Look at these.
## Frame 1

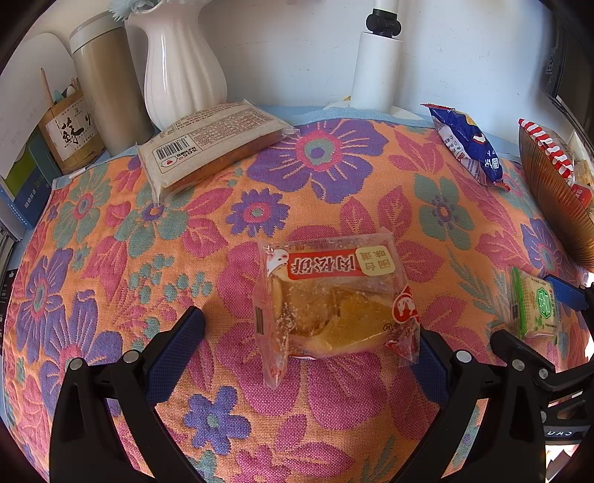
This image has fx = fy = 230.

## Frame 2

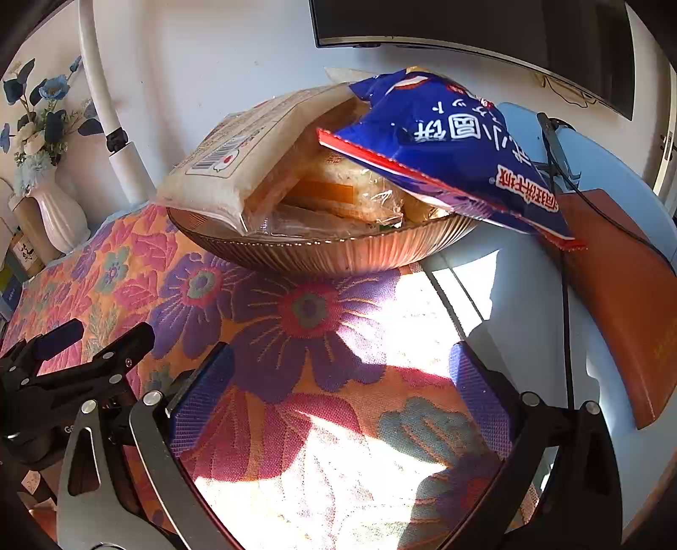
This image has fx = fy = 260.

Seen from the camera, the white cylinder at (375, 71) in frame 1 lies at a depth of 17.7 cm.
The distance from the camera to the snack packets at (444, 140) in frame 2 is 6.9 cm.
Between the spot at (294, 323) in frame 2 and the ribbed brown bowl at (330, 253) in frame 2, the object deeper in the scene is the spot at (294, 323) in frame 2.
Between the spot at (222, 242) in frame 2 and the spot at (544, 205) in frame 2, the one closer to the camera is the spot at (544, 205) in frame 2.
